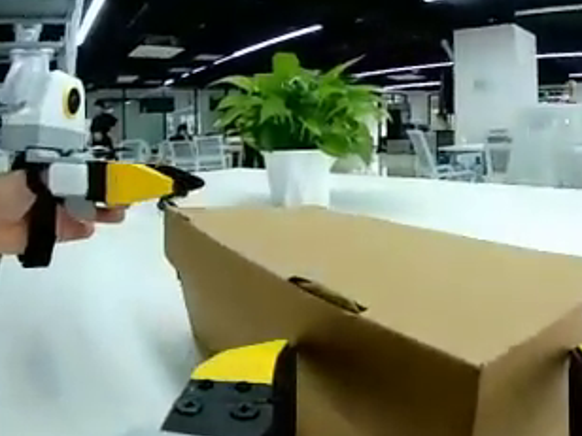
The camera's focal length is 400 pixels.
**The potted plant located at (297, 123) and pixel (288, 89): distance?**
~73 mm.

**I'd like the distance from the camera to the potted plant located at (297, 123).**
~792 mm.

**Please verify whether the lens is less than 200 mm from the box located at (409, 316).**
Yes.

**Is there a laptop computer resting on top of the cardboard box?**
No, there is not.

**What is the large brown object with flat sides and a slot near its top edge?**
A cardboard box

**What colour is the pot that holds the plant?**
The pot is white.

